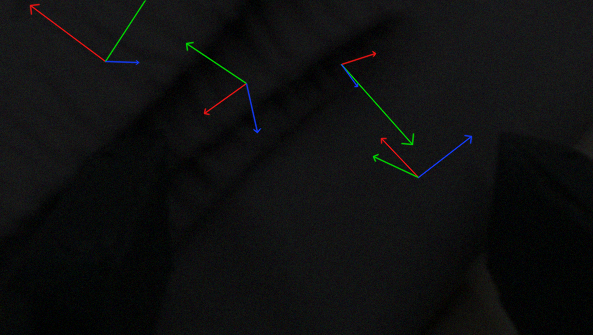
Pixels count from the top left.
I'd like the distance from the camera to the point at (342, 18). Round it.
10 centimeters
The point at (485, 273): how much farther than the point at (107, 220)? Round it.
3 centimeters
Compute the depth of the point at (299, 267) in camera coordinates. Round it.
10 centimeters
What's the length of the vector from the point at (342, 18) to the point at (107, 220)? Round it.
5 centimeters
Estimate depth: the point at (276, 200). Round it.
10 centimeters
